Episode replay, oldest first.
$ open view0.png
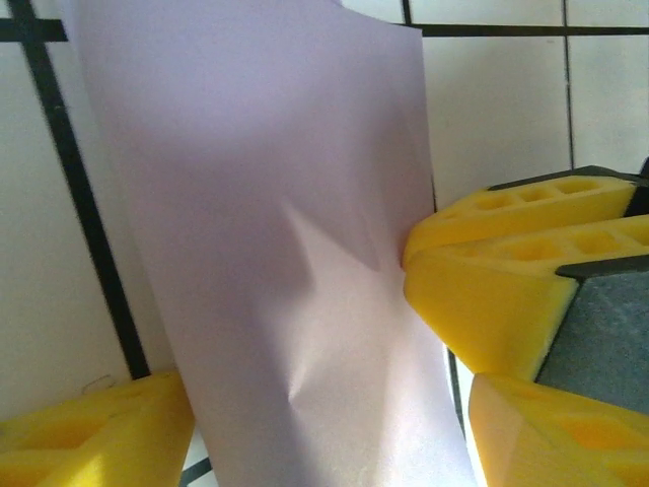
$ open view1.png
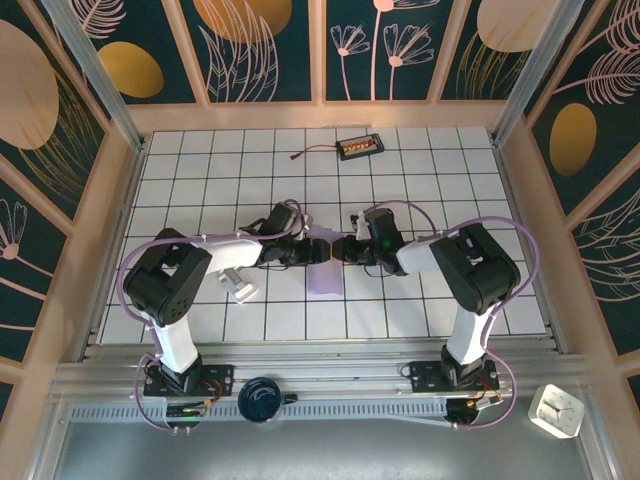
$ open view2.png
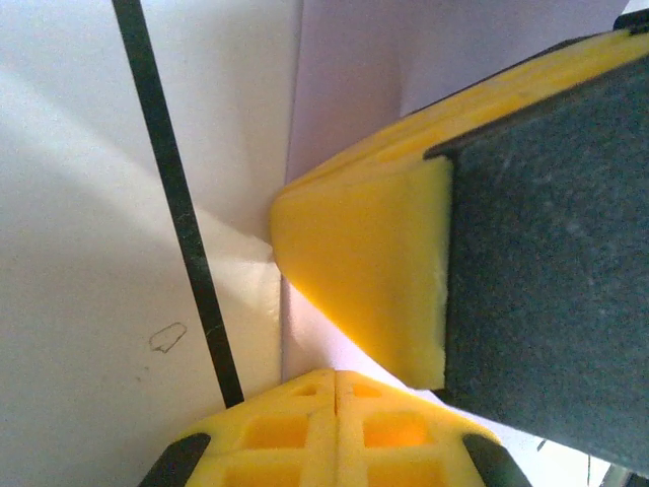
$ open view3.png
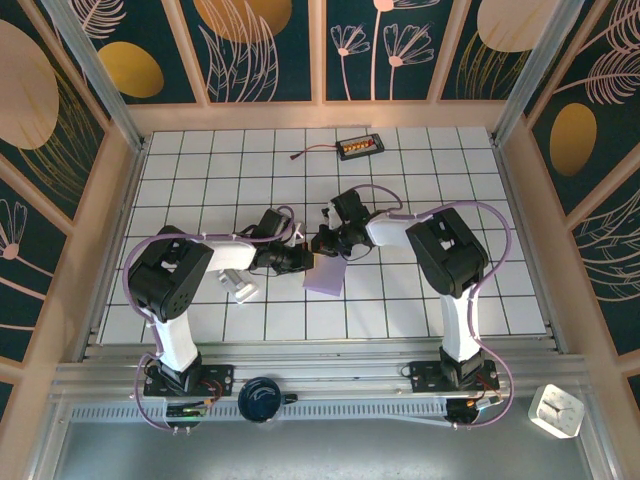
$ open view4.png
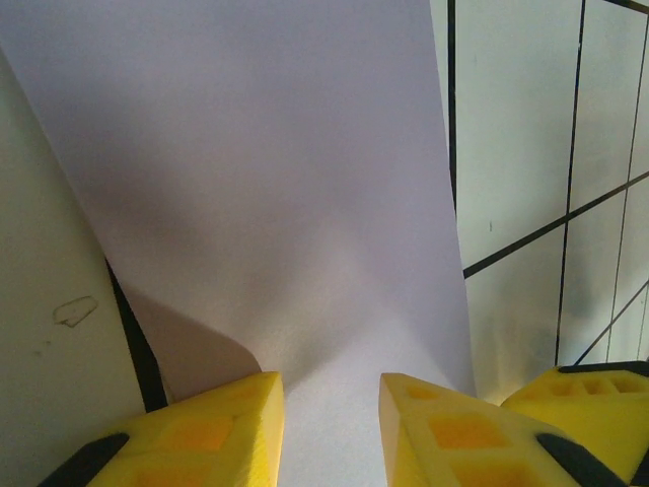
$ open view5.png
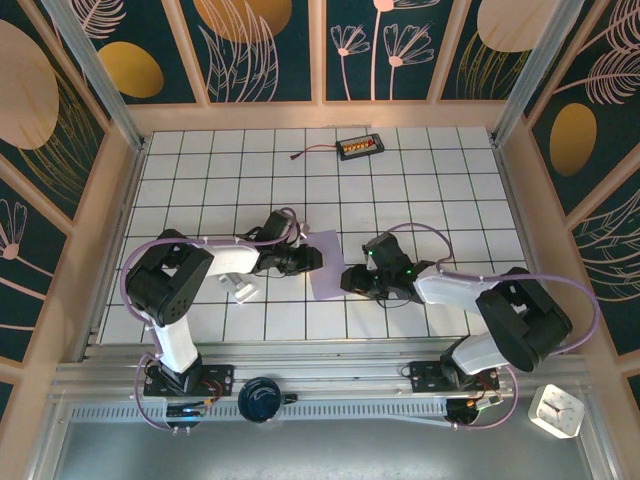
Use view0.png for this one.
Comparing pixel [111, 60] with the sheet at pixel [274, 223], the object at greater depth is the sheet at pixel [274, 223].
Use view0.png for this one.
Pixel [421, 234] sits 0.120 m from the camera.
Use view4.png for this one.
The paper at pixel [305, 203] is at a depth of 0.092 m.
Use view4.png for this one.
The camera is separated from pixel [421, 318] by 0.129 m.
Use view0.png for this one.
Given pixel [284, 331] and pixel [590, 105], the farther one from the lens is pixel [590, 105].
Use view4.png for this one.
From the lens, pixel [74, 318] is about 0.065 m away.
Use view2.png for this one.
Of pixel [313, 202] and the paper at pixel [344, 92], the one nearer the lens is pixel [313, 202].
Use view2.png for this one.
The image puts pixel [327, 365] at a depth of 0.093 m.
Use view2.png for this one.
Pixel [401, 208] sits 0.047 m from the camera.
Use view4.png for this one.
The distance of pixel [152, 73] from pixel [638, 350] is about 0.452 m.
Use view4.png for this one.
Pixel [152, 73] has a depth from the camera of 0.067 m.
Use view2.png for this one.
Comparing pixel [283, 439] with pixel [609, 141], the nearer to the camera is pixel [609, 141].
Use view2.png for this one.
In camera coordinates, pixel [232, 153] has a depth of 0.071 m.
